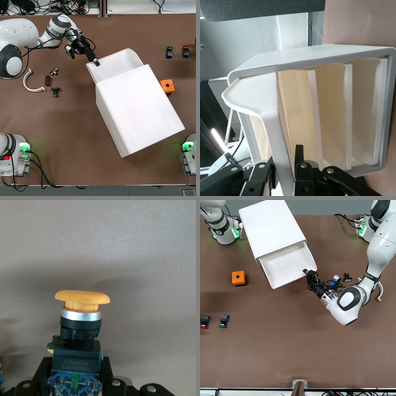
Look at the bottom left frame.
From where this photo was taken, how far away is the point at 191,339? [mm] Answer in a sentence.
The estimated depth of the point at 191,339 from the camera is 189 mm.
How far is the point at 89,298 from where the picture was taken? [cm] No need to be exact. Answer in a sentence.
The distance from the camera to the point at 89,298 is 14 cm.
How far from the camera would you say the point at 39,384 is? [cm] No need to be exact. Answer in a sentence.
Relative to the camera, the point at 39,384 sits at a depth of 12 cm.
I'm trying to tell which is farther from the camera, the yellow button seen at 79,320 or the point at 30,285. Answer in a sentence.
Comparing the yellow button seen at 79,320 with the point at 30,285, the object at greater depth is the point at 30,285.
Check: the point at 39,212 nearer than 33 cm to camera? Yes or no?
Yes
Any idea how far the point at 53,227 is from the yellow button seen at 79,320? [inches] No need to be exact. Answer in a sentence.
In the real scene, the point at 53,227 and the yellow button seen at 79,320 are separated by 3 in, point to point.
